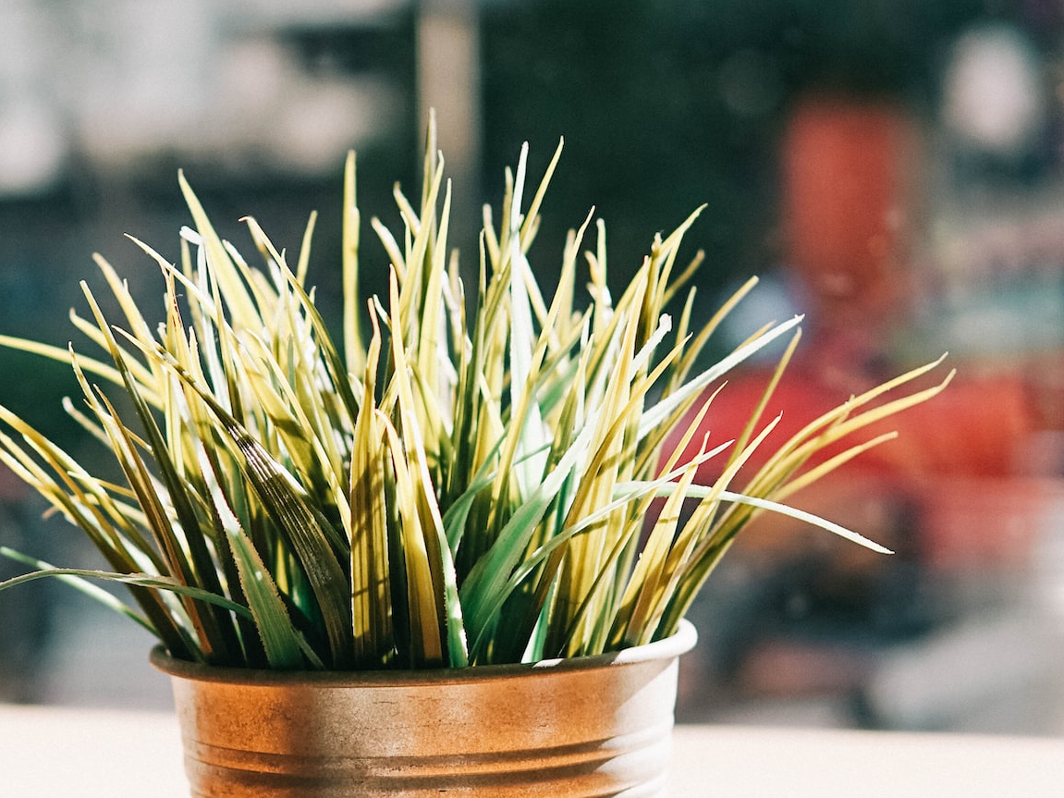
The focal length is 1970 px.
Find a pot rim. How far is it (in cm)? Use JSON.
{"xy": [430, 672], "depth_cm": 41.6}
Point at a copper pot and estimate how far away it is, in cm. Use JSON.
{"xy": [434, 729], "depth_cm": 41.5}
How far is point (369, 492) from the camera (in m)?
0.422
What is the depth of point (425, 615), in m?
0.424
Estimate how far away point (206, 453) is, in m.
0.472
